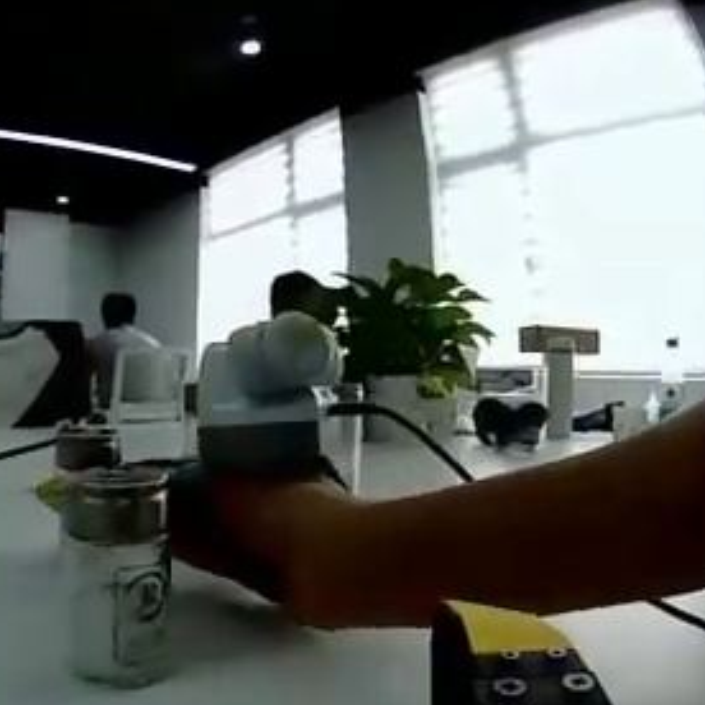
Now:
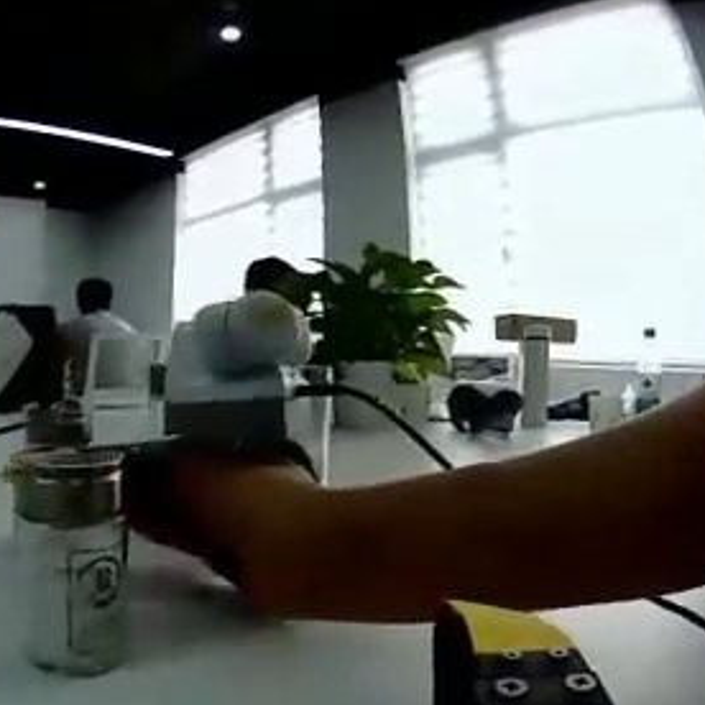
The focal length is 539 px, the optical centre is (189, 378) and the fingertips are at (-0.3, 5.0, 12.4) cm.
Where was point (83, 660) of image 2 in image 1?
[128, 671]
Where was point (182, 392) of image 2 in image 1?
[218, 414]
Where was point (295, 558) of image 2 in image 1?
[329, 570]
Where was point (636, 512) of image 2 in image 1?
[658, 523]
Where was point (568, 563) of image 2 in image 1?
[586, 568]
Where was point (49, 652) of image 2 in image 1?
[94, 664]
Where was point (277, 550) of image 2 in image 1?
[313, 564]
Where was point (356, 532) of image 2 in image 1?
[385, 544]
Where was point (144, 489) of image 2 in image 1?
[188, 508]
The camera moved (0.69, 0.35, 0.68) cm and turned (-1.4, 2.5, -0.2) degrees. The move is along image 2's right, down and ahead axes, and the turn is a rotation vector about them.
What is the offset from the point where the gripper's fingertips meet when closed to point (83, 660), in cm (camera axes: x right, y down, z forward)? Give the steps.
Same point in image 1: (128, 671)
Lens distortion: too large to triangulate
Estimated depth: about 18.6 cm
Right of the camera: about -4.1 cm
Down from the camera: about 10.9 cm
Offset = (right, down, depth) - fingertips = (-4.1, 10.9, 18.6) - (-0.3, 5.0, 12.4) = (-3.8, 5.9, 6.2) cm
Between the fingers? no
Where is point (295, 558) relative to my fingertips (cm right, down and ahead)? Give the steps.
Same point in image 1: (329, 570)
Lens distortion: too large to triangulate
Estimated depth: about 20.6 cm
Right of the camera: about 4.2 cm
Down from the camera: about 7.2 cm
Offset = (right, down, depth) - fingertips = (4.2, 7.2, 20.6) - (-0.3, 5.0, 12.4) = (4.5, 2.2, 8.2) cm
Between the fingers? no
